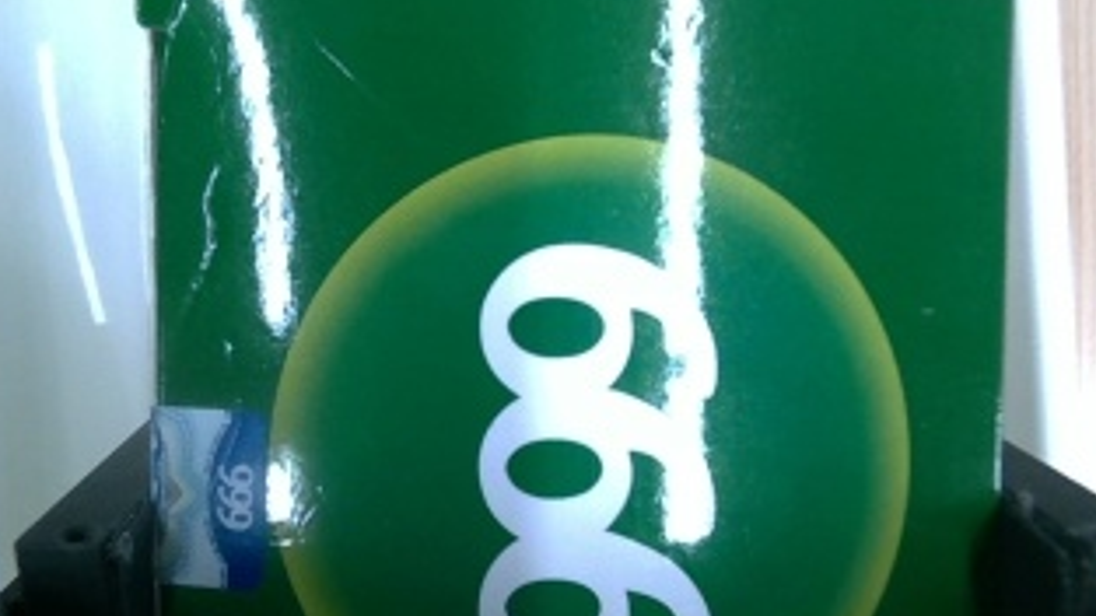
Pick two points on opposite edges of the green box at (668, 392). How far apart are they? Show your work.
Actual span ≈ 7.8 cm
Edges: (159, 392), (996, 392)
Apparent span = 996 - 159 = 837 px
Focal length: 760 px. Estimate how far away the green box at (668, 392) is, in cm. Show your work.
Depth = focal length × actual span / apparent span = 760 × 7.8 / 837 = 7.1 cm
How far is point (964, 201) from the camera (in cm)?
7.0
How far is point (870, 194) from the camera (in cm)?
7.0
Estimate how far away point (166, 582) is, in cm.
7.1
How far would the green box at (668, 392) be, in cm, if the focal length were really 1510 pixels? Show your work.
Depth = focal length × actual span / apparent span = 1510 × 7.8 / 837 = 14.1 cm
